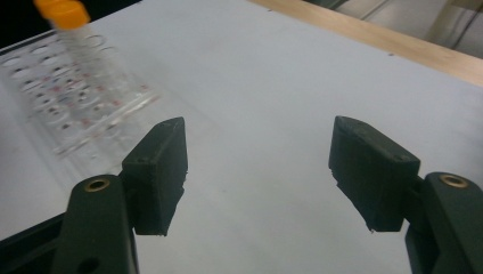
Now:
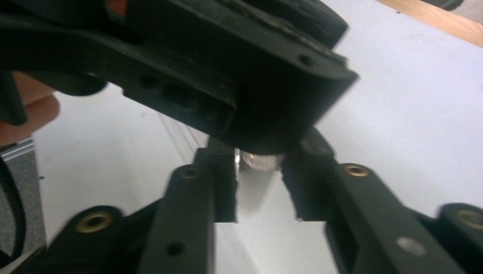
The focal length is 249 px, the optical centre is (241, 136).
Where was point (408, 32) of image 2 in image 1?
[278, 27]
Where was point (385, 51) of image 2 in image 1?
[258, 47]
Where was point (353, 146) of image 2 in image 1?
[227, 137]
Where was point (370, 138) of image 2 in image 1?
[242, 127]
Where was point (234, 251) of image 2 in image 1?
hidden
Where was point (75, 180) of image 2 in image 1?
out of view
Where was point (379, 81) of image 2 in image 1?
[252, 74]
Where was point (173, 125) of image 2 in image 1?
[50, 153]
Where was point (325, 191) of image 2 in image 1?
on the gripper
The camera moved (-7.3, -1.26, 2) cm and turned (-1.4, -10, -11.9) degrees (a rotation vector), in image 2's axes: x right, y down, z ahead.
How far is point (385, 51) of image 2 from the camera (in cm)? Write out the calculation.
In image 1: (258, 47)
Lens distortion: small
Without the rotation = (258, 47) rotated by (1.4, 10, 11.9) degrees = (322, 47)
Disparity in x = 322 - 385 = -63 px
Pixels from centre = 322 - 241 = 81 px
Depth = (focal length * move right - pixels from centre * move ahead) / disparity = (249 * (-7.3) - 81 * 2) / (-63) = (-1817.7 - 162) / (-63) = -1979.7 / (-63) = 31.4 cm
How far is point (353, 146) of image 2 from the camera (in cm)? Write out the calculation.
In image 1: (227, 137)
Lens distortion: small
Without the rotation = (227, 137) rotated by (1.4, 10, 11.9) degrees = (271, 133)
Disparity in x = 271 - 353 = -82 px
Pixels from centre = 271 - 241 = 30 px
Depth = (focal length * move right - pixels from centre * move ahead) / disparity = (249 * (-7.3) - 30 * 2) / (-82) = (-1817.7 - 60) / (-82) = -1877.7 / (-82) = 22.9 cm
